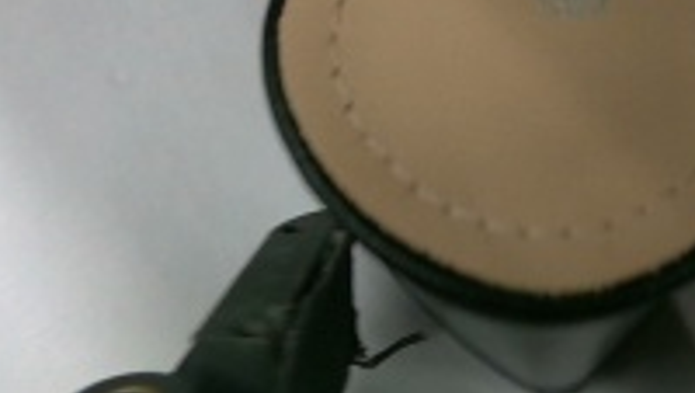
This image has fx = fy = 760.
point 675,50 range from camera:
7 cm
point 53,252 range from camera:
13 cm
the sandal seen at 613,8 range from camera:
7 cm
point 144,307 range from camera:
12 cm
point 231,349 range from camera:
7 cm
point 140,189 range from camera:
13 cm
